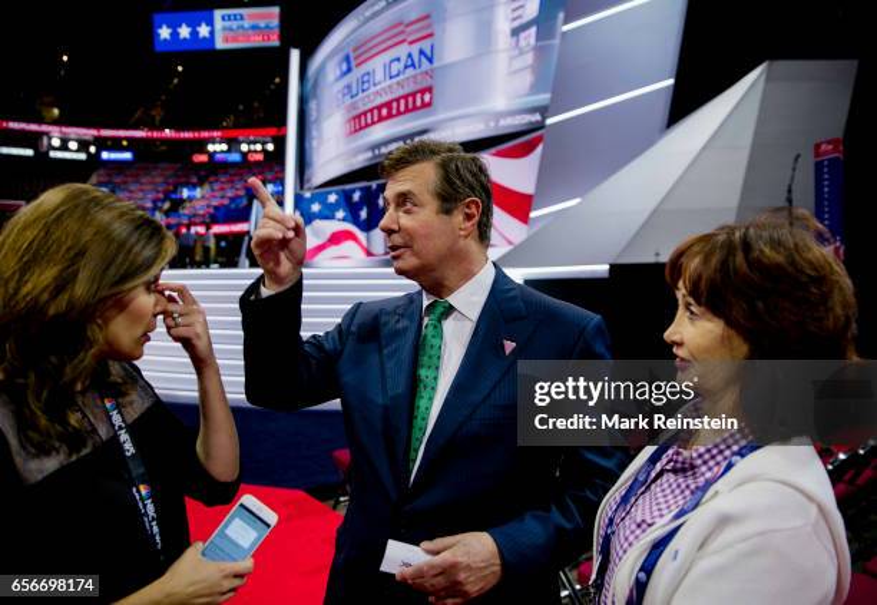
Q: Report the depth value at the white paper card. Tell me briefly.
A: 1.15 m, roughly.
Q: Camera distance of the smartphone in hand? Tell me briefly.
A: Looks like 1.09 m.
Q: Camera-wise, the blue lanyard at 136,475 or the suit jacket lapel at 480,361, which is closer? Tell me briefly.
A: The blue lanyard is nearer.
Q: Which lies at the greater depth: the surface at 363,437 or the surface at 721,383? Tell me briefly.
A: The farther one is the surface at 363,437.
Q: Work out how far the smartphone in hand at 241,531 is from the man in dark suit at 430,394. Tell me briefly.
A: Looks like 0.37 m.
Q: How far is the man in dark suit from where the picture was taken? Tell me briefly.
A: Looks like 1.28 m.
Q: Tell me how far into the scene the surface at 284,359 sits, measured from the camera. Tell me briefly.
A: Estimated at 1.33 m.
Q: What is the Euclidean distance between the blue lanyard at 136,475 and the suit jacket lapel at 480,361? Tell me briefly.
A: Just about 0.55 m.
